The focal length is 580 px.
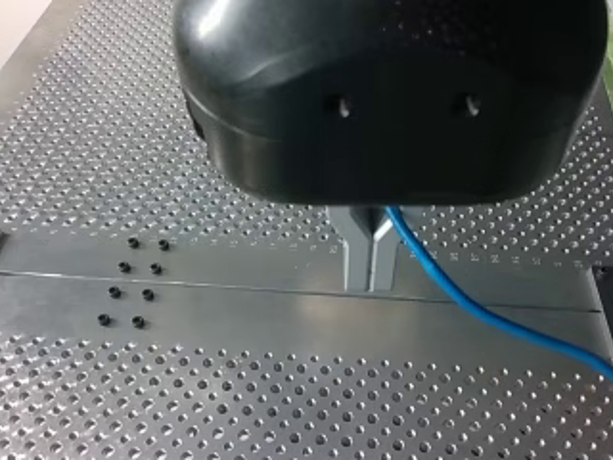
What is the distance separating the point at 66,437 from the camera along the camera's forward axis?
449mm

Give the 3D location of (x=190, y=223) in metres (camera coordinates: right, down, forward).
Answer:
(-0.118, -0.007, 0.599)

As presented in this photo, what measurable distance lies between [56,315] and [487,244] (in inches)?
16.21

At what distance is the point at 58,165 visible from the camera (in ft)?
2.163

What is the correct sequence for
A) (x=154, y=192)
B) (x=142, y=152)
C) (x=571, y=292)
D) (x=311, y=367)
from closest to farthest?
(x=311, y=367), (x=571, y=292), (x=154, y=192), (x=142, y=152)

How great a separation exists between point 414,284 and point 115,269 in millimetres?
284

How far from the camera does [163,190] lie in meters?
0.633

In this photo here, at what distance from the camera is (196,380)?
1.578ft

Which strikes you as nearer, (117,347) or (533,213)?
(117,347)

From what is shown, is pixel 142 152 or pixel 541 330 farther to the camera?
pixel 142 152

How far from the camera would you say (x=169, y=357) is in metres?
0.495

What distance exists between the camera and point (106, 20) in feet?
2.858

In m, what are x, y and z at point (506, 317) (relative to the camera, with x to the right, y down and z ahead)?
(0.181, 0.079, 0.520)

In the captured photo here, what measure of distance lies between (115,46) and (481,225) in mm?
556

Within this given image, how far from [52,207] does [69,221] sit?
0.029m

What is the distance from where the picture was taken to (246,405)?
46.6 centimetres

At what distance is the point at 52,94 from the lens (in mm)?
748

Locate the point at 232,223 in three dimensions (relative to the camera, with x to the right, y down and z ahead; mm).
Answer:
(-75, -7, 599)

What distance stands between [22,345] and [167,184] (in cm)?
21.9

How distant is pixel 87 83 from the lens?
2.510ft

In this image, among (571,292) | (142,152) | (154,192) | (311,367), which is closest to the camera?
(311,367)

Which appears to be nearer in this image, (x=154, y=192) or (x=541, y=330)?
(x=541, y=330)

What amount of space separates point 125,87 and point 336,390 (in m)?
0.496
